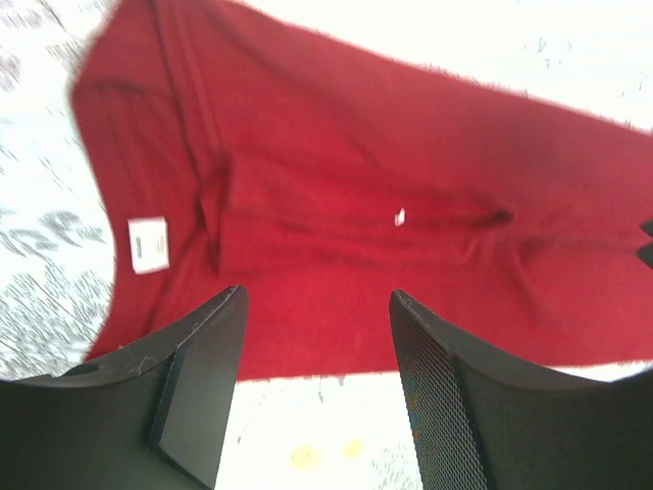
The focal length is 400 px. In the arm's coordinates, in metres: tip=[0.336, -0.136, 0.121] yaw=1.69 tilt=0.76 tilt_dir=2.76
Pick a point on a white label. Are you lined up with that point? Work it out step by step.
White label: pixel (148, 232)
Spot straight below the gripper: (250, 246)
Offset right in the picture ≈ -0.054 m
Offset up in the picture ≈ 0.012 m
Picture right, in the arm's axes = (cos(yaw), sin(yaw)) = (cos(1.69), sin(1.69)) = (-0.119, 0.993)
Picture up, in the arm's axes = (-sin(yaw), cos(yaw)) = (-0.993, -0.119)
Move = offset right × picture right + offset up × picture up = -0.054 × (-0.119, 0.993) + 0.012 × (-0.993, -0.119) = (-0.005, -0.055) m
Goal = tip + move = (0.336, -0.136) + (-0.005, -0.055) = (0.331, -0.191) m
Length of the move = √((-0.005)² + (-0.055)²) = 0.055 m
Lined up (within 0.02 m)? 0.055 ≥ 0.02, so no
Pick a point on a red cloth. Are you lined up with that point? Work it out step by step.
Red cloth: pixel (280, 142)
Spot straight below the gripper: (250, 246)
Offset right in the picture ≈ 0.017 m
Offset up in the picture ≈ 0.058 m
Picture right, in the arm's axes = (cos(yaw), sin(yaw)) = (cos(1.69), sin(1.69)) = (-0.119, 0.993)
Picture up, in the arm's axes = (-sin(yaw), cos(yaw)) = (-0.993, -0.119)
Move = offset right × picture right + offset up × picture up = 0.017 × (-0.119, 0.993) + 0.058 × (-0.993, -0.119) = (-0.060, 0.010) m
Goal = tip + move = (0.336, -0.136) + (-0.060, 0.010) = (0.276, -0.126) m
Length of the move = √((-0.060)² + 0.010²) = 0.061 m
Lined up (within 0.02 m)? 0.061 ≥ 0.02, so no
